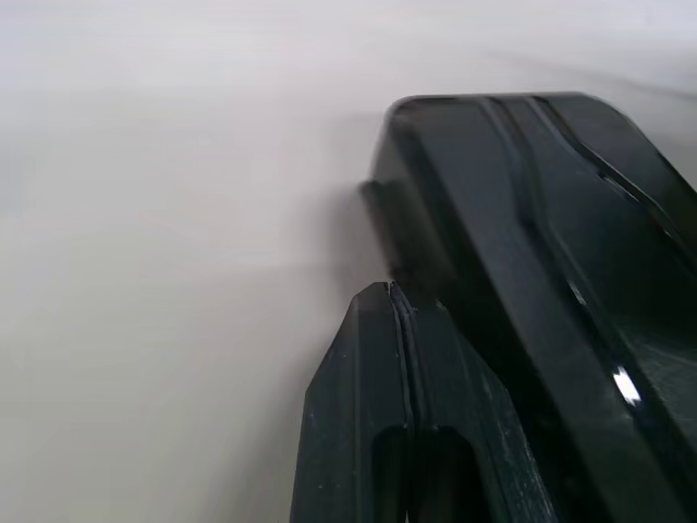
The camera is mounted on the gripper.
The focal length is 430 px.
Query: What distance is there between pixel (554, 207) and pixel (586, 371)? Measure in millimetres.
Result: approximately 39 millimetres
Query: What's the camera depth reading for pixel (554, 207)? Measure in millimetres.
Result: approximately 95 millimetres
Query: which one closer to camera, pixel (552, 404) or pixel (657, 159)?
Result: pixel (552, 404)
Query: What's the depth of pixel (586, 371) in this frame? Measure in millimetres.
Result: approximately 71 millimetres
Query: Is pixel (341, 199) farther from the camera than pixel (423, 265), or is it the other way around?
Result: pixel (341, 199)
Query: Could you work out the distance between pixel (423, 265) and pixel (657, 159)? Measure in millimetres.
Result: approximately 73 millimetres
